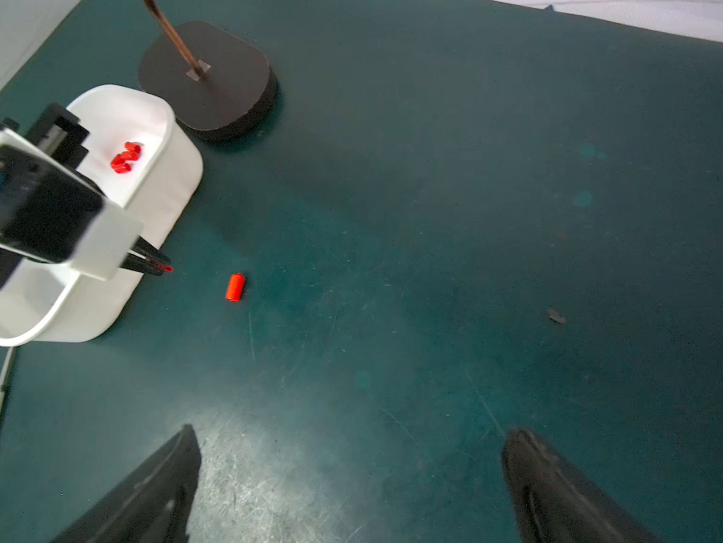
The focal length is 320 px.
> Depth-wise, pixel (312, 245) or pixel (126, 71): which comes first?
Pixel (312, 245)
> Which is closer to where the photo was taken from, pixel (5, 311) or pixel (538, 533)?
Pixel (538, 533)
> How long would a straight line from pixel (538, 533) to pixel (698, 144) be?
331 mm
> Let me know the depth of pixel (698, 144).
270 mm
